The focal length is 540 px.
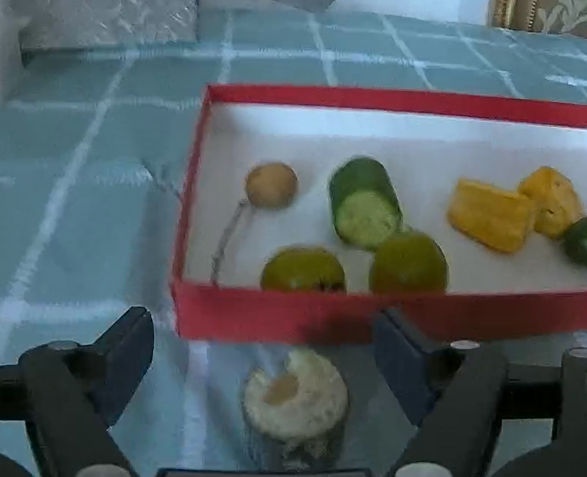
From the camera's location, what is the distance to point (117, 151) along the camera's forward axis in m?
0.33

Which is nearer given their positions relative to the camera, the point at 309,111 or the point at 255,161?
the point at 255,161

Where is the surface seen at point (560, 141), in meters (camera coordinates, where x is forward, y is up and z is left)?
(0.374, 0.070, -0.203)

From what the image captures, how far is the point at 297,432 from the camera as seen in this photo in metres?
0.16

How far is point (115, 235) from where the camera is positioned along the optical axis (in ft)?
0.88

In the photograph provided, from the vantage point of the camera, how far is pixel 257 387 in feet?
0.56

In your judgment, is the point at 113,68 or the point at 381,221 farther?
the point at 113,68

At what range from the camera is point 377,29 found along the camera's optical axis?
578 mm

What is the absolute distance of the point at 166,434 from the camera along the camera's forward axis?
18.6 centimetres

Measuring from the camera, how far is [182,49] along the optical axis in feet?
1.56

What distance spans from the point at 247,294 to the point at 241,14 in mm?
474

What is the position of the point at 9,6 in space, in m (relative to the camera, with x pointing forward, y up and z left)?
(0.382, 0.190, 0.237)

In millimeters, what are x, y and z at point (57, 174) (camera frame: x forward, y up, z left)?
(308, 37, 142)

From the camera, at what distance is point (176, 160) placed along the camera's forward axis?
0.33m

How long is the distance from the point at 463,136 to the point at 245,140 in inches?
6.04

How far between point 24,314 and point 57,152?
0.14 m

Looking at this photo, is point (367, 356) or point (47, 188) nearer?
point (367, 356)

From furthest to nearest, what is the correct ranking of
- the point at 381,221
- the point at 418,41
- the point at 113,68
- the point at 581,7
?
the point at 581,7
the point at 418,41
the point at 113,68
the point at 381,221

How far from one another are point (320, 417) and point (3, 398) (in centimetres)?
9.9

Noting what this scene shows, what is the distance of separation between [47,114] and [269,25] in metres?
0.28

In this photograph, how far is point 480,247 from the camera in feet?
0.93

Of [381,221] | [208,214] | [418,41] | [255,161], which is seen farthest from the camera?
[418,41]

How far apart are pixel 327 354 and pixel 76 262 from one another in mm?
127
